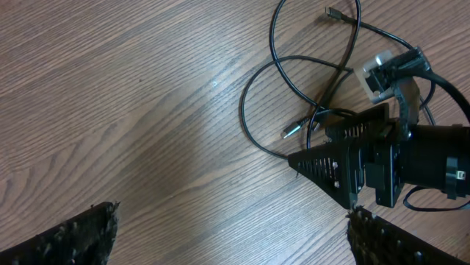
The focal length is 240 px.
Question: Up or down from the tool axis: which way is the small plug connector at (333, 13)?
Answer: up

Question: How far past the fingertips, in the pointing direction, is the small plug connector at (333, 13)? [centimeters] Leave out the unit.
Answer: 29.6

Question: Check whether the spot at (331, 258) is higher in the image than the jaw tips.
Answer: no

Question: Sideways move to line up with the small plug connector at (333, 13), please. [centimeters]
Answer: 13.5 right

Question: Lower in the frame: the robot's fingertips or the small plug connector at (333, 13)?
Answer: the robot's fingertips

